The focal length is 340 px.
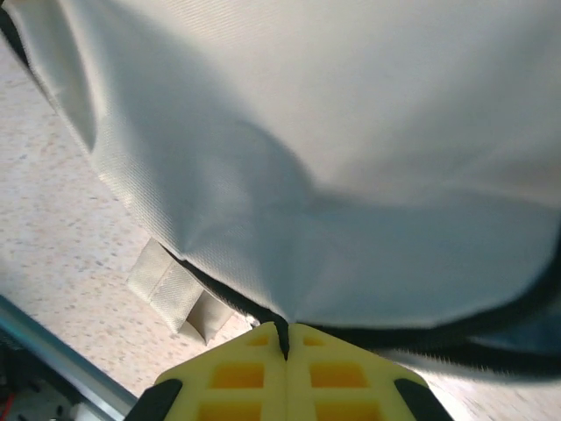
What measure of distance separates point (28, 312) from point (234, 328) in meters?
0.214

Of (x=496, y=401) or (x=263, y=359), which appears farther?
(x=496, y=401)

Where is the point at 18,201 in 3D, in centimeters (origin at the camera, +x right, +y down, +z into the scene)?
(-23.6, -1.1, 30.5)

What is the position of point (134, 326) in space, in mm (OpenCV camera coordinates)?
(-118, 90, 272)

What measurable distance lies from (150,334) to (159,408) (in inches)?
9.32

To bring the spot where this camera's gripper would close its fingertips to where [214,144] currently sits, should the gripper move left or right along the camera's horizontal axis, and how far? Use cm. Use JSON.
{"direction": "left", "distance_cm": 3.4}

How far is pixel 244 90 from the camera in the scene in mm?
172

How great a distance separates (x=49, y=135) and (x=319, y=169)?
0.250m

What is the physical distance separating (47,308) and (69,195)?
108 mm

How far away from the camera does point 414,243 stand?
14.1cm

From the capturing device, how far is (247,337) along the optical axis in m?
0.082

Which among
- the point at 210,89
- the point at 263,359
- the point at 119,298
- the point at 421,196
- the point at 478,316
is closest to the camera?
the point at 263,359

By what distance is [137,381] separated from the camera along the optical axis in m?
0.277

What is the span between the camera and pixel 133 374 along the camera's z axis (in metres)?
0.278

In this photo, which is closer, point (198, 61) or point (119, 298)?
point (198, 61)

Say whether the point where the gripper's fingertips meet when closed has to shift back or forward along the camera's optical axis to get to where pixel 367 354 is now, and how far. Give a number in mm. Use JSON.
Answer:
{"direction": "back", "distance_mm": 21}

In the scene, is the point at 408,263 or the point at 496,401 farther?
the point at 496,401

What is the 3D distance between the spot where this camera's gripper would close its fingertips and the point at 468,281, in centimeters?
8.1

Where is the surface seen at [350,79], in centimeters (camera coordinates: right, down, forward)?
(3.2, -6.2, 15.8)

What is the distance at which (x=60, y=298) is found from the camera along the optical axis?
29.8 cm

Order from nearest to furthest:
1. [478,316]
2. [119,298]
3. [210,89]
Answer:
[478,316] < [210,89] < [119,298]

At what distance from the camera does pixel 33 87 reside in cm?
28.5

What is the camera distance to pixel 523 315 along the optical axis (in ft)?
0.417

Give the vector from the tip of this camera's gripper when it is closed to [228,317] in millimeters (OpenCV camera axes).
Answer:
(-39, 38, 147)

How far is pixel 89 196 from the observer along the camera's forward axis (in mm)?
276

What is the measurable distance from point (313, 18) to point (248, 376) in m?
0.153

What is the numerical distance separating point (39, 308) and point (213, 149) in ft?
0.871
